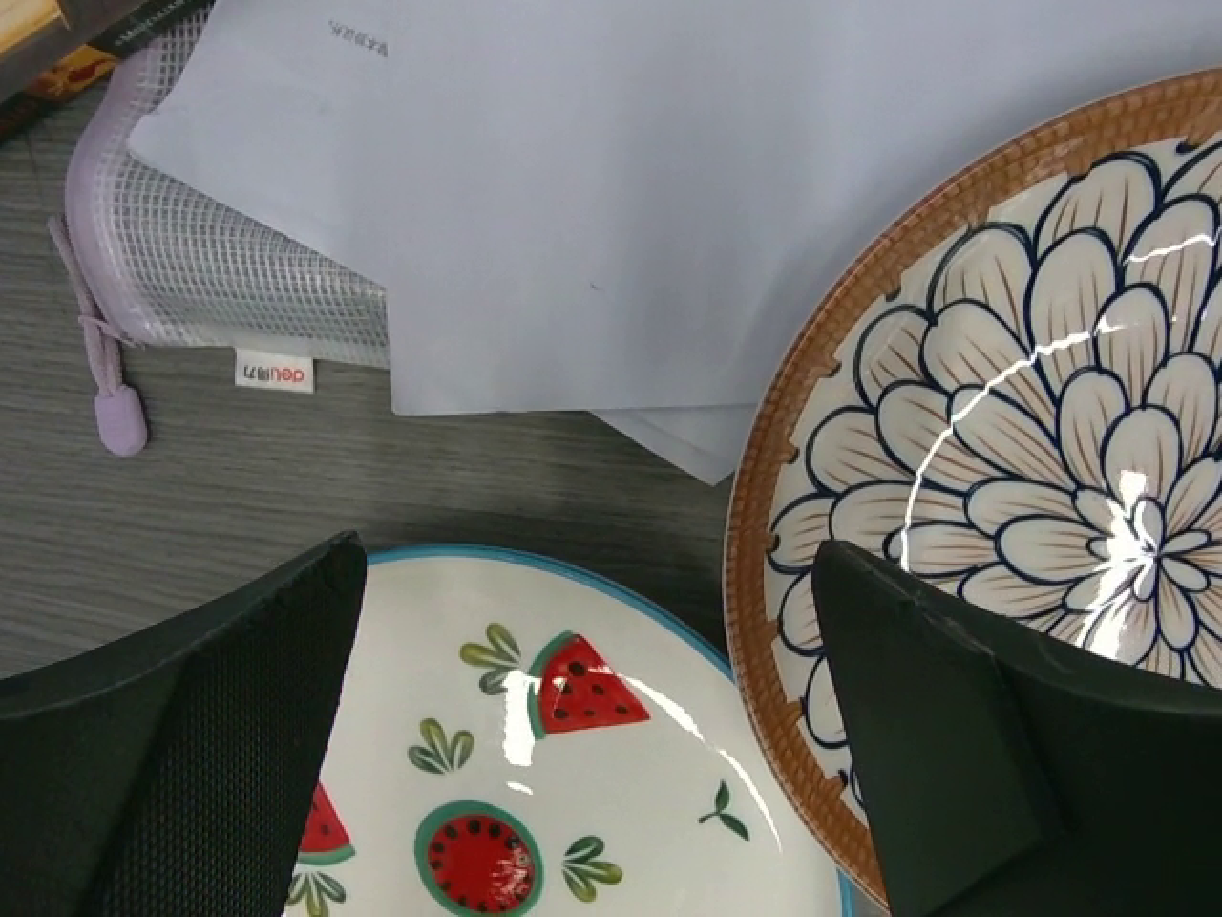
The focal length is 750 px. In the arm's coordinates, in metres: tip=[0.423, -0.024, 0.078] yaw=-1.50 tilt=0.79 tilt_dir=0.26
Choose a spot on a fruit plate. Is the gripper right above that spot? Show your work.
Fruit plate: at (545, 753)
Spot straight below the gripper: (638, 506)
Gap right in the image ≈ -0.026 m
Gap up in the image ≈ -0.072 m
Image right, in the arm's axes = (cos(yaw), sin(yaw)) = (cos(-1.50), sin(-1.50)) = (0.071, -0.997)
Image up, in the arm's axes = (-sin(yaw), cos(yaw)) = (0.997, 0.071)
Move = gap right × image right + gap up × image up = -0.026 × (0.071, -0.997) + (-0.072) × (0.997, 0.071) = (-0.074, 0.021) m
New position = tip + move = (0.423, -0.024) + (-0.074, 0.021) = (0.349, -0.003) m
Length of the move = √((-0.074)² + 0.021²) = 0.077 m
Lined up (within 0.02 m)? 0.077 ≥ 0.02, so no
